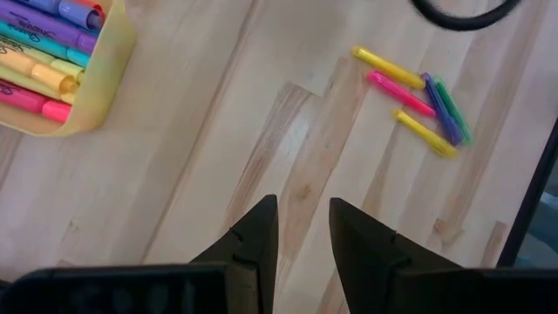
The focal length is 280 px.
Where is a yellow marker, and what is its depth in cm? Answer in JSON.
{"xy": [392, 70], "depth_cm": 29.6}
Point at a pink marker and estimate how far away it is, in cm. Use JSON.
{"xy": [377, 78], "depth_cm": 29.6}
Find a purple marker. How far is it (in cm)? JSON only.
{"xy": [450, 127], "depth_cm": 30.6}
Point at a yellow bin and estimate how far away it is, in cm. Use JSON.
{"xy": [117, 36], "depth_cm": 22.6}
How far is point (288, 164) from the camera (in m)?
0.29
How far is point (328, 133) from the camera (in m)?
0.30
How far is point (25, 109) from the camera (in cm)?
23.9
